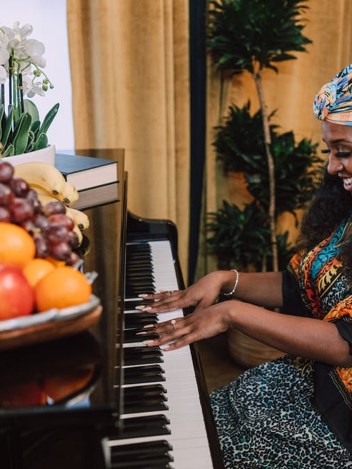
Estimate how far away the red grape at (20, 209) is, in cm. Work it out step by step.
Endpoints: (19, 197), (19, 225)
Actual size ≈ 4.0 cm
Size in pixels = 225 − 197 = 28 px
Focal length ≈ 560 px
Depth = focal length × actual size / size in pixels = 560 × 4.0 / 28 = 80.0 cm
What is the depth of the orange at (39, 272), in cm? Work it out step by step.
Endpoints: (30, 285), (53, 263)
Actual size ≈ 4.5 cm
Size in pixels = √((53 − 30)² + (285 − 263)²) = 32 px
Depth = focal length × actual size / size in pixels = 560 × 4.5 / 32 = 78.8 cm
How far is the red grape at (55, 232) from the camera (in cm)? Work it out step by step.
Endpoints: (44, 231), (70, 231)
Actual size ≈ 4.0 cm
Size in pixels = 70 − 44 = 26 px
Depth = focal length × actual size / size in pixels = 560 × 4.0 / 26 = 86.2 cm
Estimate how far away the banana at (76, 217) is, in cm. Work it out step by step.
Endpoints: (66, 207), (88, 228)
Actual size ≈ 6.9 cm
Size in pixels = √((88 − 66)² + (228 − 207)²) = 30 px
Depth = focal length × actual size / size in pixels = 560 × 6.9 / 30 = 128.8 cm
